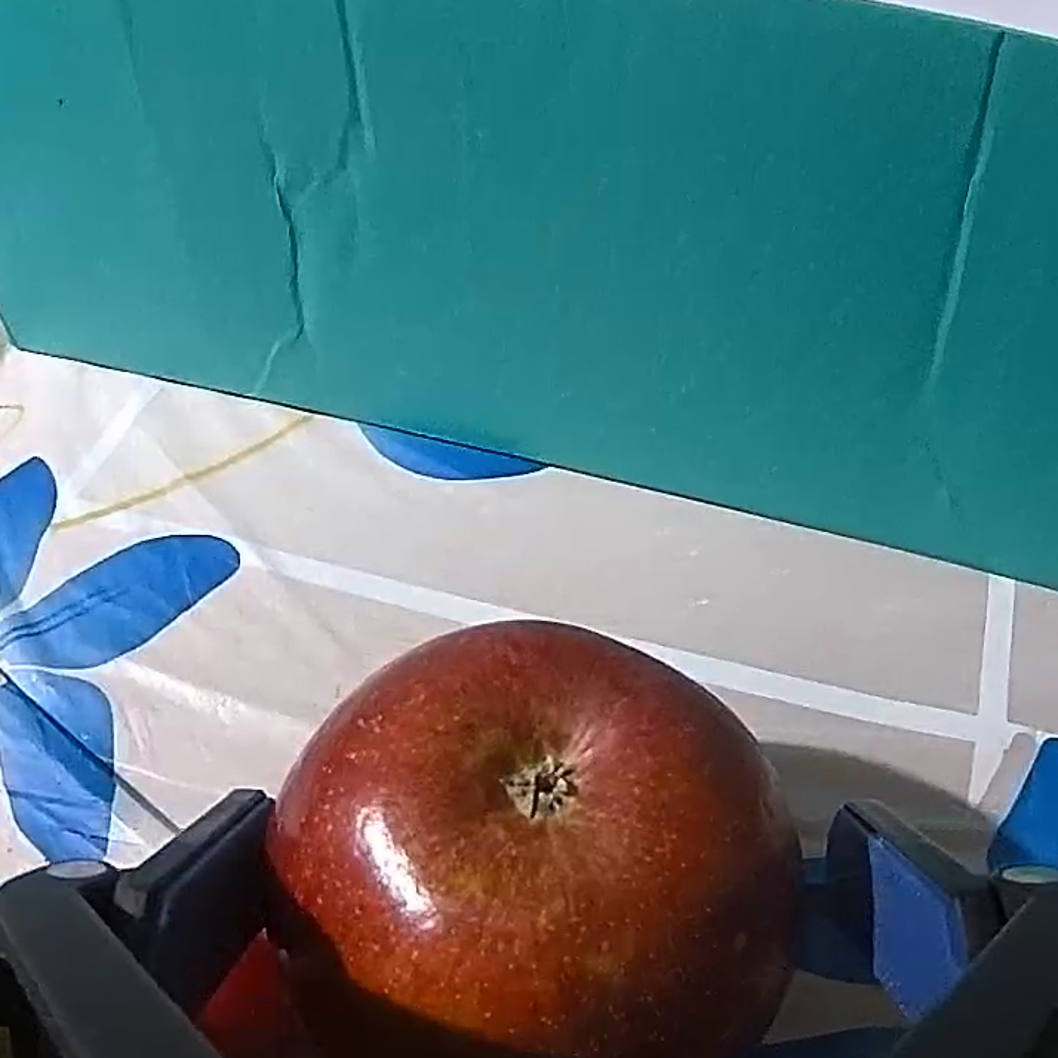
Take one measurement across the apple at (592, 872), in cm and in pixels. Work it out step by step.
True size ~ 5.8 cm
Edges: (268, 872), (799, 872)
Size in the image = 799 - 268 = 531 px
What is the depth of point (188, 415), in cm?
24.9
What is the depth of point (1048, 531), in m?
0.197
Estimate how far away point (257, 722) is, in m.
0.194
